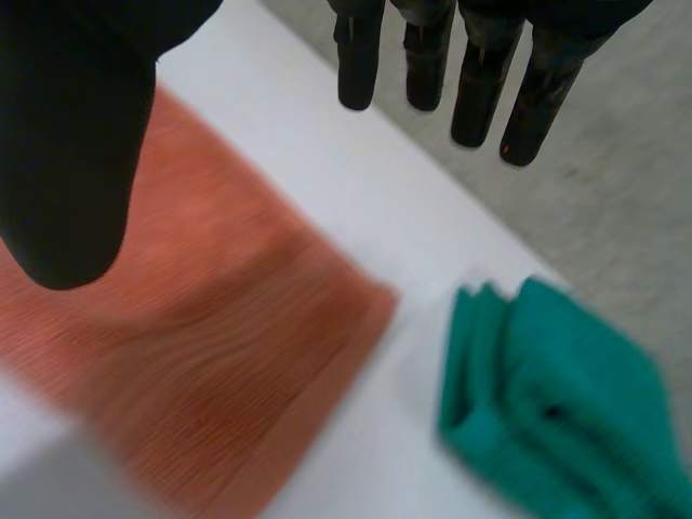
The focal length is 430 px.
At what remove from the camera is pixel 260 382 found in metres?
0.217

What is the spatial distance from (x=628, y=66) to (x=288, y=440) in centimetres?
51.9

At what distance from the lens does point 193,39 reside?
43.1 centimetres

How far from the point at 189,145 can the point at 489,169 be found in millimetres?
400

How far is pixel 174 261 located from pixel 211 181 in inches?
3.27

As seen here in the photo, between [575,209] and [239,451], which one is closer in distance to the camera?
[239,451]

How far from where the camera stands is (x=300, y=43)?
0.627m

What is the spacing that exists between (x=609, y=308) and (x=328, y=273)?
437 millimetres

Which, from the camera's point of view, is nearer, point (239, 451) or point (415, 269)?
point (239, 451)

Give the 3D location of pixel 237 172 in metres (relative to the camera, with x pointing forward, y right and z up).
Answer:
(0.320, -0.079, 0.063)

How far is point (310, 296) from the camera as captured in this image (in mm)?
277

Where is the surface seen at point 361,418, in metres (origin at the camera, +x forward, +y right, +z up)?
(0.237, 0.011, -0.091)

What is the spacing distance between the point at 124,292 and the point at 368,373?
0.145 m

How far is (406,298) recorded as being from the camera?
341 millimetres

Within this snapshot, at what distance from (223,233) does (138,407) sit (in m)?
0.120

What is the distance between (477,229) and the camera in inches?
21.76

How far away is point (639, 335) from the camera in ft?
1.779

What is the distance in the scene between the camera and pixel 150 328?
20.2 cm

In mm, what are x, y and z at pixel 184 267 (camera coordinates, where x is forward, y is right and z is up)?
(234, -87, -6)

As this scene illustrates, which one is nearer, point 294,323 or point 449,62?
point 294,323

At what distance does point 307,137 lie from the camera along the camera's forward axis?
1.431 feet

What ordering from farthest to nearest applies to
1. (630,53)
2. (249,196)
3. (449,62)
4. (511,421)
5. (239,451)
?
(449,62), (630,53), (249,196), (511,421), (239,451)

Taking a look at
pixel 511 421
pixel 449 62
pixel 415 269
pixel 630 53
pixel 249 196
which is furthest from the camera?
pixel 449 62
